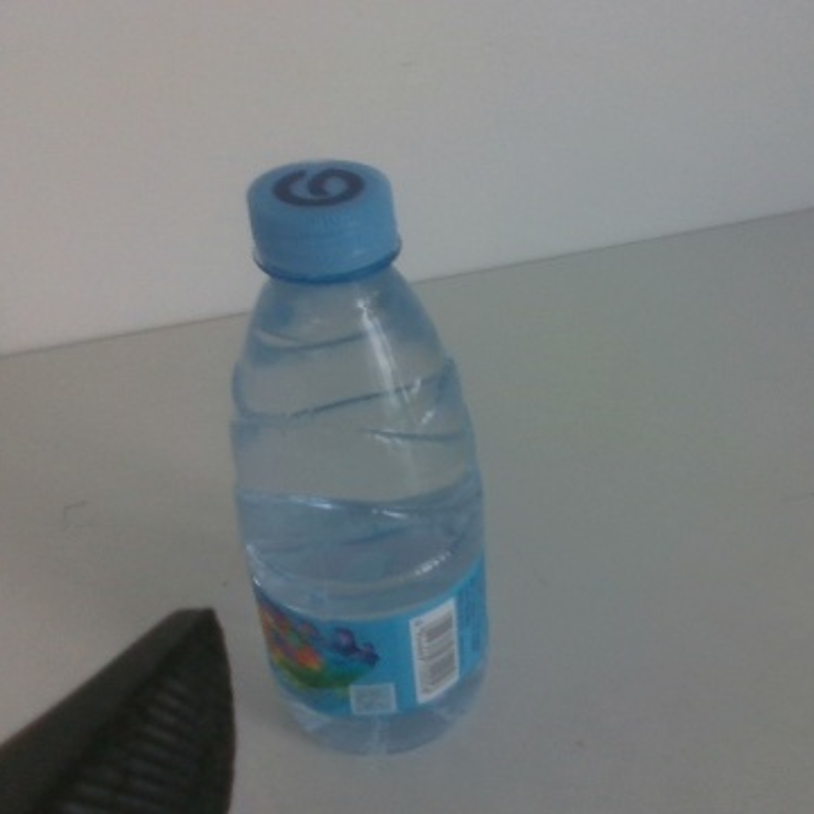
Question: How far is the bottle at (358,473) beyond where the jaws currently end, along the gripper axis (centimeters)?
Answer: About 12.7 centimeters

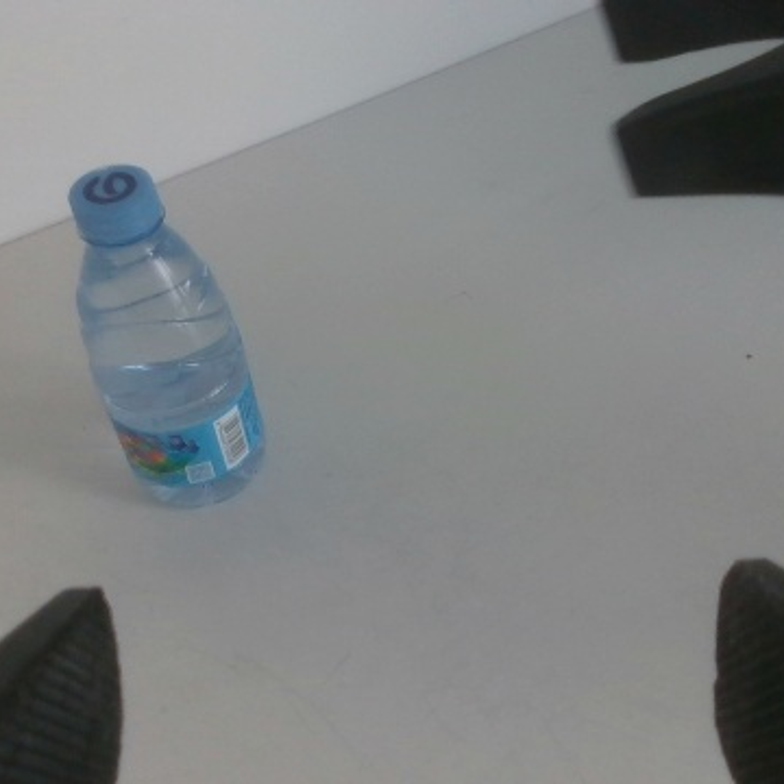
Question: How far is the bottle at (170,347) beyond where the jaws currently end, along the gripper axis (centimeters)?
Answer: About 28.1 centimeters

